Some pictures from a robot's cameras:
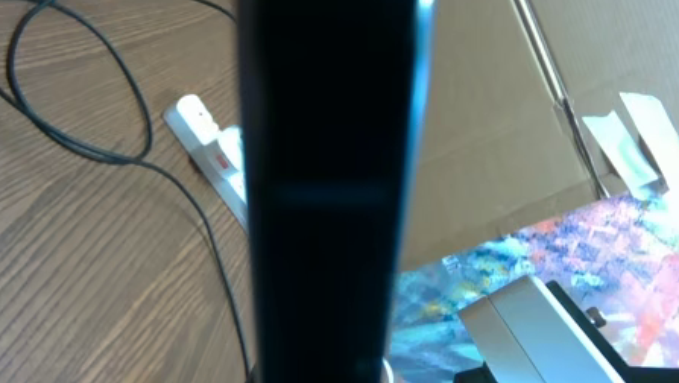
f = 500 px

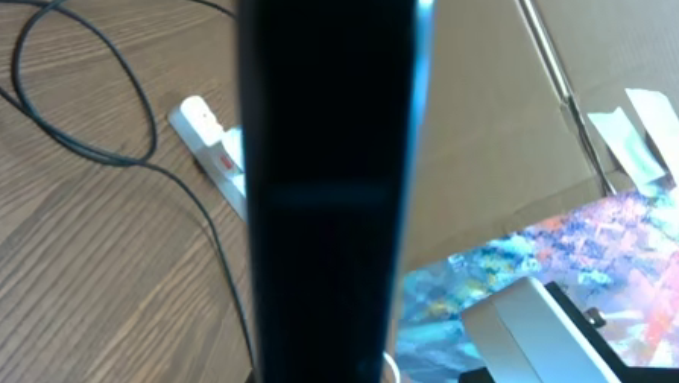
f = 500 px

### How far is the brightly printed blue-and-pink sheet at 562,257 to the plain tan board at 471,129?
35.4 cm

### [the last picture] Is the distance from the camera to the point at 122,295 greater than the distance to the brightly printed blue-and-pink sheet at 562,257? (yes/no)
no

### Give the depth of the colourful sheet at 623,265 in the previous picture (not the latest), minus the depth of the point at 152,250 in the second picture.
58.8 cm

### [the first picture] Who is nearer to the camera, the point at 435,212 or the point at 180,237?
the point at 180,237

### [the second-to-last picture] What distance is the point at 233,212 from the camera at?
61.3 cm

